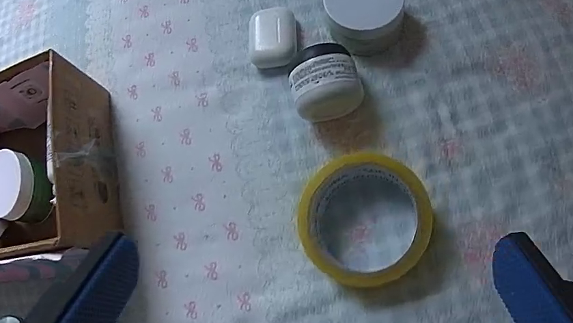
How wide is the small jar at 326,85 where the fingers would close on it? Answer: 51 mm
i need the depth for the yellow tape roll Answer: 307 mm
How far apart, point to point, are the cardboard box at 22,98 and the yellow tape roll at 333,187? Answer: 307 mm
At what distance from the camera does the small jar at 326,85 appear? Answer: 305 mm
